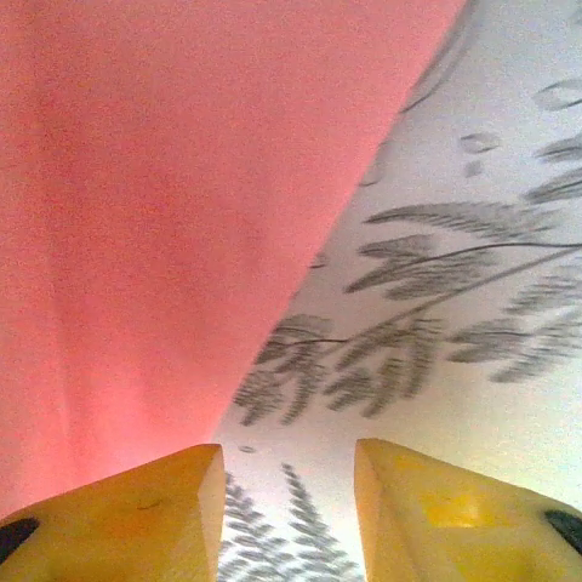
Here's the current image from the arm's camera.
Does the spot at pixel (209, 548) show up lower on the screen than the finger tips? Yes.
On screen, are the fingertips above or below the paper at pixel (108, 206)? The fingertips appear below the paper at pixel (108, 206) in the photo.
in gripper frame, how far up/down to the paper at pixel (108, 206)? It's 0.043 m up.
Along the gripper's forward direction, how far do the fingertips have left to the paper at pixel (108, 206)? 0.032 m ahead.
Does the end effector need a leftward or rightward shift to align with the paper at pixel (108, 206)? Looks like left.
